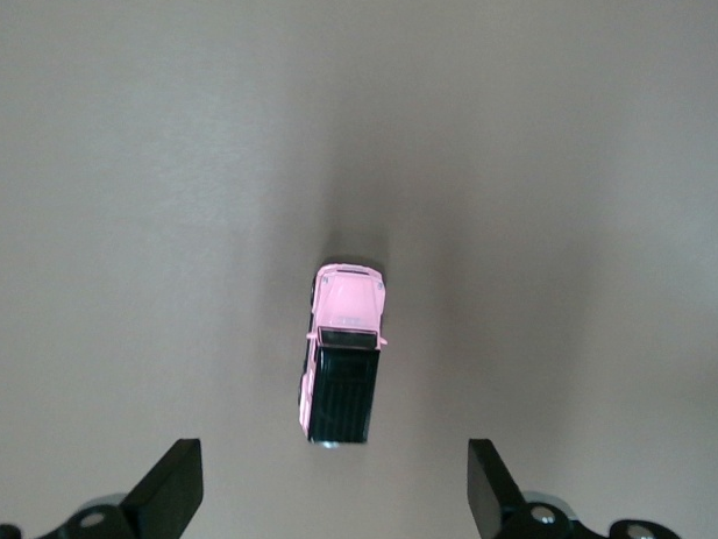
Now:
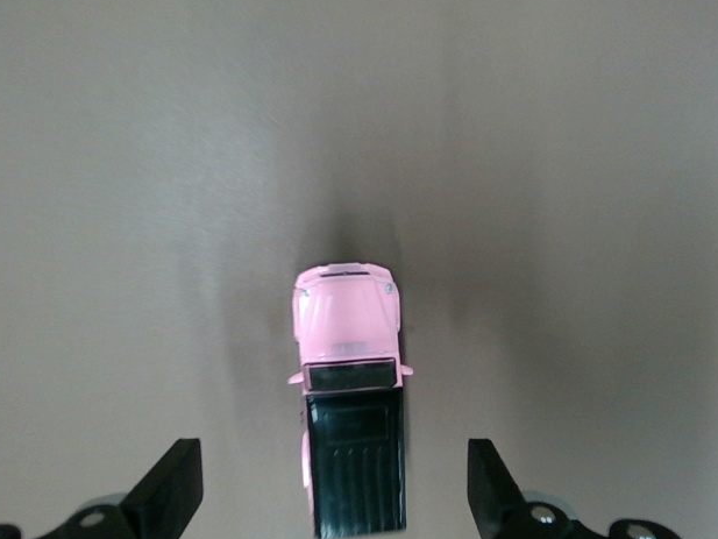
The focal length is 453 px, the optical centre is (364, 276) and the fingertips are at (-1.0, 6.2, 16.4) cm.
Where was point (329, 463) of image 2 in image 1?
[326, 392]
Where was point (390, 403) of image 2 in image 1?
[371, 359]
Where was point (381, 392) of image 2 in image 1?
[365, 351]
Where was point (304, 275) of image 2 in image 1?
[325, 268]
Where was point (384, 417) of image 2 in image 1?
[366, 367]
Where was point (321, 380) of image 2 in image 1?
[328, 338]
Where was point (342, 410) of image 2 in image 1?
[339, 358]
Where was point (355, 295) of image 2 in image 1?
[358, 287]
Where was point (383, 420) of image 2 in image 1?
[364, 369]
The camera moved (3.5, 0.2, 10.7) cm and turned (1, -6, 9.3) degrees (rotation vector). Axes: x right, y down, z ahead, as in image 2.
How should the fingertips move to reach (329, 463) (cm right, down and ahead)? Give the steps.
Match in image 1: (326, 392)
Lens distortion: small
Corrected for the turn = (326, 392) rotated by (-1, 6, -9.3) degrees = (393, 401)
Shift in x = 393 - 329 = 64 px
Pixels from centre = 393 - 364 = 29 px
Depth = (focal length * move right - pixels from centre * move ahead) / shift = (453 * 3.5 - 29 * 10.7) / 64 = (1585.5 - 310.3) / 64 = 1275.2 / 64 = 19.9 cm
Right of the camera = (x - centre x) * depth / focal length = (329 - 364) * 19.9 / 453 = -1.5 cm
Down from the camera = (y - centre y) * depth / focal length = (463 - 276) * 19.9 / 453 = 8.2 cm
From the fingertips = (right, down, depth) - fingertips = (-1.5, 8.2, 19.9) - (-1.0, 6.2, 16.4) = (-0.5, 2.0, 3.5) cm
Is that point where the fingertips would close? no
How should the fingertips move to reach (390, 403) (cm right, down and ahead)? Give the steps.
Match in image 1: (371, 359)
Lens distortion: small
Corrected for the turn = (371, 359) rotated by (-1, 6, -9.3) degrees = (433, 362)
Shift in x = 433 - 390 = 43 px
Pixels from centre = 433 - 364 = 69 px
Depth = (focal length * move right - pixels from centre * move ahead) / shift = (453 * 3.5 - 69 * 10.7) / 43 = (1585.5 - 738.3) / 43 = 847.2 / 43 = 19.7 cm
Right of the camera = (x - centre x) * depth / focal length = (390 - 364) * 19.7 / 453 = 1.1 cm
Down from the camera = (y - centre y) * depth / focal length = (403 - 276) * 19.7 / 453 = 5.5 cm
From the fingertips = (right, down, depth) - fingertips = (1.1, 5.5, 19.7) - (-1.0, 6.2, 16.4) = (2.1, -0.7, 3.3) cm
Is that point where the fingertips would close? no
